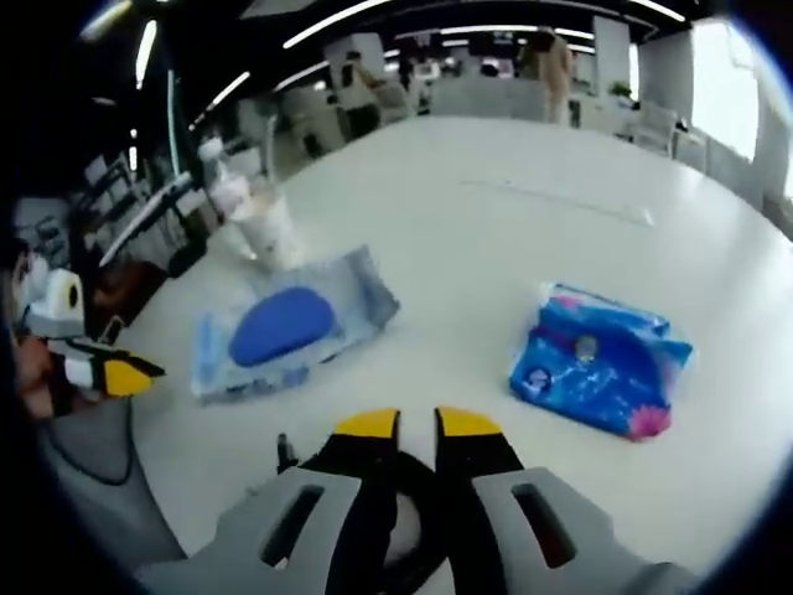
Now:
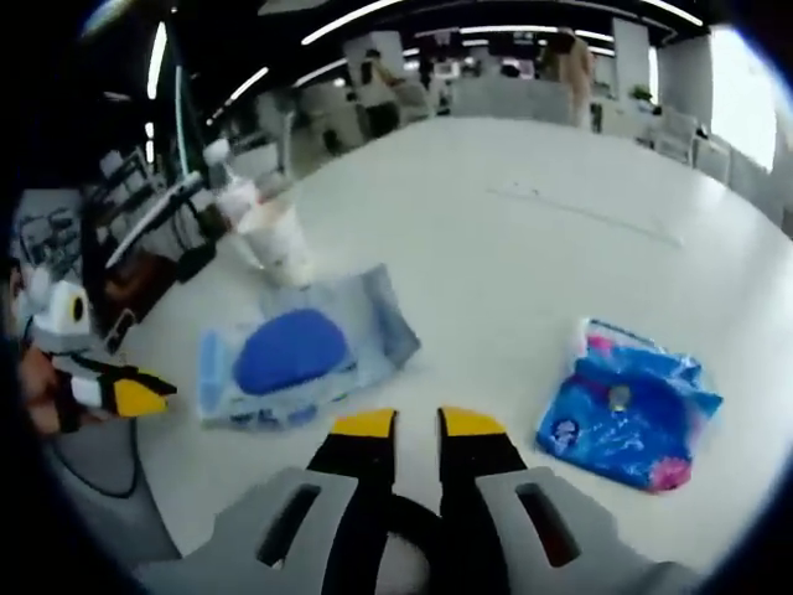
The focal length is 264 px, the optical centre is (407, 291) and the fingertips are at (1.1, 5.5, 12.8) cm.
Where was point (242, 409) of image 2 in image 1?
[237, 381]
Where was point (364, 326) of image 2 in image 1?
[350, 298]
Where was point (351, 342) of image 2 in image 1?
[338, 313]
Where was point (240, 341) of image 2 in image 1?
[234, 321]
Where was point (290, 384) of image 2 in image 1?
[281, 354]
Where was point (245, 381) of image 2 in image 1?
[240, 355]
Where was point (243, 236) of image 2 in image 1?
[237, 223]
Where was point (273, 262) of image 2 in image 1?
[265, 247]
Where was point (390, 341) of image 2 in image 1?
[373, 308]
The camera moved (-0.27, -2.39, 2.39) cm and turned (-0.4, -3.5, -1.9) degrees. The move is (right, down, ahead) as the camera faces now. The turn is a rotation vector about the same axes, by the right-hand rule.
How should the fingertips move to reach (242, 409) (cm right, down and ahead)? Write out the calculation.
In image 1: (237, 381)
Lens distortion: too large to triangulate
Estimated depth ≈ 16.1 cm
Right of the camera ≈ -12.9 cm
Down from the camera ≈ 9.3 cm
From the fingertips = (right, down, depth) - fingertips = (-12.9, 9.3, 16.1) - (1.1, 5.5, 12.8) = (-14.0, 3.8, 3.3) cm
Is that point where the fingertips would close? no
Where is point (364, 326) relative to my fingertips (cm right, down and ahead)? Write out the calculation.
In image 1: (350, 298)
Lens distortion: small
With the camera's turn undone = (350, 298) rotated by (0.4, 3.5, 1.9) degrees = (367, 294)
Parallax in y = 294 - 326 = -32 px
Pixels from centre = 294 - 291 = 3 px
Depth = (focal length · move down - pixels from centre · move ahead) / parallax = (264 · (-2.39) - 3 · 2.39) / (-32) = (-630.96 - 7.17) / (-32) = -638.13 / (-32) = 19.9 cm
Right of the camera = (x - centre x) · depth / focal length = (364 - 407) · 19.9 / 264 = -3.2 cm
Down from the camera = (y - centre y) · depth / focal length = (326 - 291) · 19.9 / 264 = 2.6 cm
From the fingertips = (right, down, depth) - fingertips = (-3.2, 2.6, 19.9) - (1.1, 5.5, 12.8) = (-4.3, -2.9, 7.1) cm
Is that point where the fingertips would close? no
